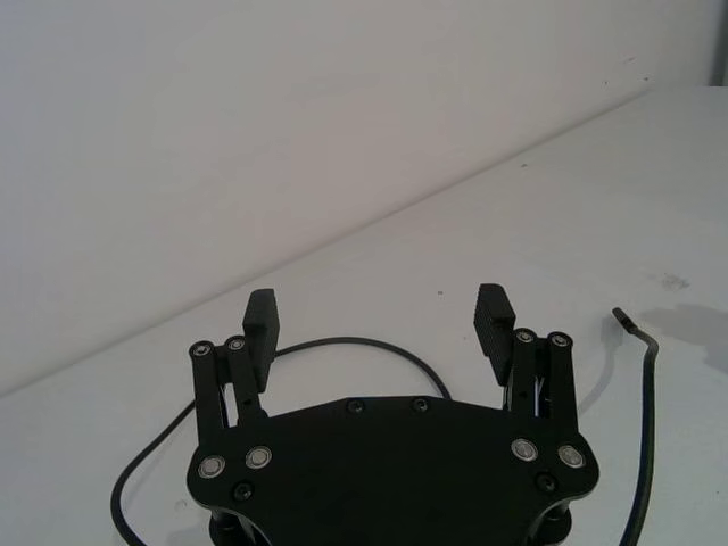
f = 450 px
- please estimate depth for the point at x=575, y=133
[A] 1355 mm
[B] 166 mm
[C] 335 mm
[D] 673 mm
- [D]
- Taking depth into account, what's the distance between the point at x=258, y=472 and the point at x=575, y=133?
[A] 2229 mm
[B] 717 mm
[C] 3928 mm
[D] 1264 mm
- [B]
- Can you see whether the point at x=622, y=498 or the point at x=97, y=265 is farther from the camera?
[A] the point at x=97, y=265
[B] the point at x=622, y=498
- [A]
- please estimate depth for the point at x=258, y=472
[A] 312 mm
[B] 100 mm
[C] 146 mm
[D] 214 mm
- [B]
- Is it the point at x=362, y=416 or the point at x=308, y=275 that's closer to the camera?
[A] the point at x=362, y=416
[B] the point at x=308, y=275
- [A]
- distance camera the point at x=323, y=372
[A] 382 mm
[B] 135 mm
[C] 227 mm
[D] 80 mm
- [A]
- If you measured straight from the point at x=308, y=275 to the point at x=622, y=498 with a ruler, what would you get?
[A] 192 mm
[B] 358 mm
[C] 103 mm
- [B]
